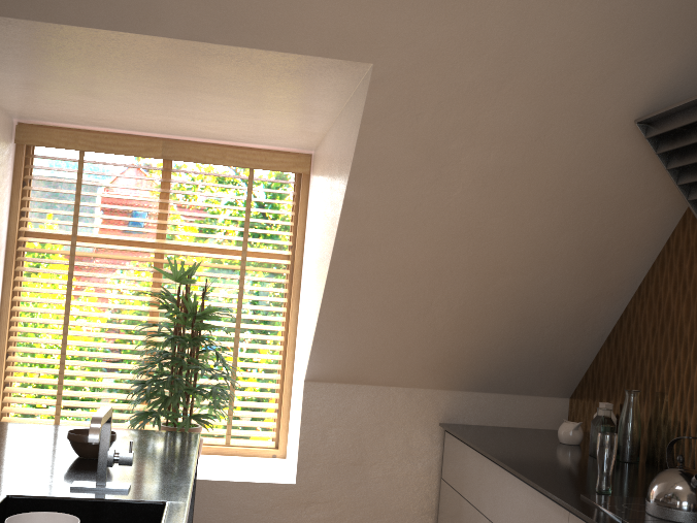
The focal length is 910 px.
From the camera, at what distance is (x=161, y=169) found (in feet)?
15.1

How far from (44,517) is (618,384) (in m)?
2.57

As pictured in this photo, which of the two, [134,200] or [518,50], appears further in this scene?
[134,200]

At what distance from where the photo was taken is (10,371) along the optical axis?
4.45 m

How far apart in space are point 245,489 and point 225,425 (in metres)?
0.58

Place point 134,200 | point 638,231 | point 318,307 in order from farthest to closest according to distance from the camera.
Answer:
point 134,200
point 318,307
point 638,231

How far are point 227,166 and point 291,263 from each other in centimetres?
60

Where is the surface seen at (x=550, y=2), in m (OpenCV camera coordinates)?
(0.59, -0.76, 2.66)

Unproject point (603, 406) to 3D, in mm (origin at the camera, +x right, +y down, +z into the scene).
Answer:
(1052, 599, 3724)

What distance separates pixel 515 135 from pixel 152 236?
7.51 ft

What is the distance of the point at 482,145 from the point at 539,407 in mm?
1656

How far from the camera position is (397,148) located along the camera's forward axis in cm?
307

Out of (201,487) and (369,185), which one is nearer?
(369,185)

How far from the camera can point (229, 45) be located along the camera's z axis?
2758mm

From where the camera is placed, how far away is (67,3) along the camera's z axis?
8.66 feet

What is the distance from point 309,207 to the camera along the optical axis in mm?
4597

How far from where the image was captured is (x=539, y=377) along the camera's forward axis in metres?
4.13

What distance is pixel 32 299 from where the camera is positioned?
14.8 feet

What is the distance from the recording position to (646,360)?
11.6ft

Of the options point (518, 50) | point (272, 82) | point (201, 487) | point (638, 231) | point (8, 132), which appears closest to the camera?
point (518, 50)

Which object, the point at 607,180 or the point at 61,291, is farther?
the point at 61,291

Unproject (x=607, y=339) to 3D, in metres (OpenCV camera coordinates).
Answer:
(1.12, 0.34, 3.90)

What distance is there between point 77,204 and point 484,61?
2460 mm
